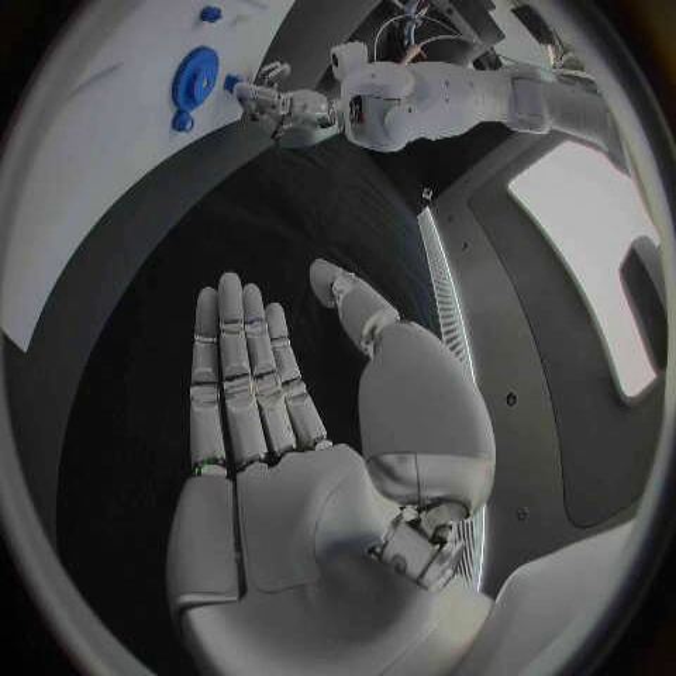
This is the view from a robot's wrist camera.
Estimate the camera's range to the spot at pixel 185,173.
Depth: 18.8 cm.
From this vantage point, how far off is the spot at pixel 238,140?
The camera is 27.7 cm from the spot at pixel 238,140.
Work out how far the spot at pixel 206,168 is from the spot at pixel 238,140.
Around 10.0 cm, point to point.
